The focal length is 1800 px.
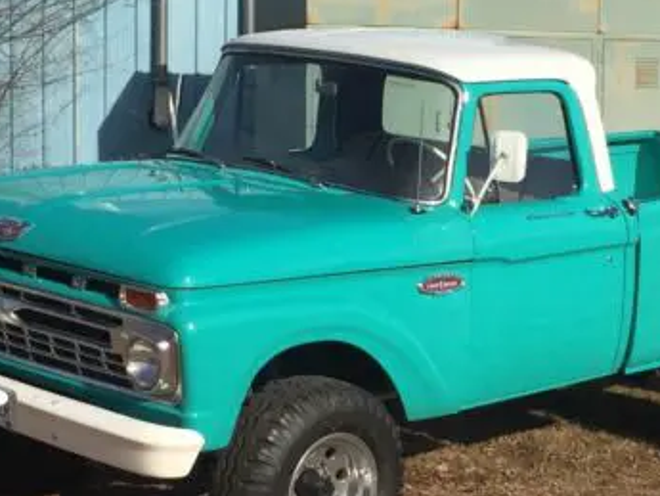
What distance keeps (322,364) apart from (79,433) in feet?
3.39

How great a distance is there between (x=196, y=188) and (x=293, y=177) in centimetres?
40

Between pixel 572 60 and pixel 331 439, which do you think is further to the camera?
pixel 572 60

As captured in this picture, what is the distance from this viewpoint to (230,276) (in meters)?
5.63

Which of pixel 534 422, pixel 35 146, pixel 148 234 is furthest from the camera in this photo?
pixel 35 146

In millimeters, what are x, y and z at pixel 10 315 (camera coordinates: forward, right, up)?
(6089, -1063, -224)

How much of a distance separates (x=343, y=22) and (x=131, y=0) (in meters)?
2.75

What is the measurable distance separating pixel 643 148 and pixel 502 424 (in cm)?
172

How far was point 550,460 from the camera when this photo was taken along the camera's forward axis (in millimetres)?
7897

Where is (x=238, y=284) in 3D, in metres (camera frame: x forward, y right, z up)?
(5.65, -0.29, -0.11)

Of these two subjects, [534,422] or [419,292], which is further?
[534,422]

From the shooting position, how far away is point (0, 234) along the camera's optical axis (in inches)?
238

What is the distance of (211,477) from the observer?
5.87 meters

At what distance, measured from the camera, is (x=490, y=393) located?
21.6 feet

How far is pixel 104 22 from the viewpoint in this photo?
46.6 feet

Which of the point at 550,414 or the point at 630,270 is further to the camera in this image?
the point at 550,414

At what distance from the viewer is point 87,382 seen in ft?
19.3

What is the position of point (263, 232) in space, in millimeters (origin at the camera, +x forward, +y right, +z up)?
(5852, -215, 49)

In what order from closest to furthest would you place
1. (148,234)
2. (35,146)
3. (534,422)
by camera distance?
(148,234)
(534,422)
(35,146)

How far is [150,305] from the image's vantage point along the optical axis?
5577 millimetres

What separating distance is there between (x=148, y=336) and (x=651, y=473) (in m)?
2.99

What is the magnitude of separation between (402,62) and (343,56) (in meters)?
0.29

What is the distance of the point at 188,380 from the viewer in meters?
5.56
